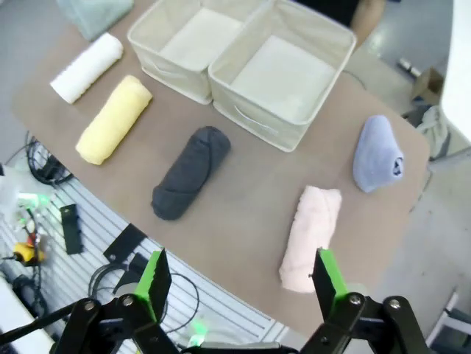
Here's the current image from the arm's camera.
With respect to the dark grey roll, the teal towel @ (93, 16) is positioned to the left in the frame.
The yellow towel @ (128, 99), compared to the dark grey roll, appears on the left side in the image.
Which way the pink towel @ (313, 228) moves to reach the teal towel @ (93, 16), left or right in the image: left.
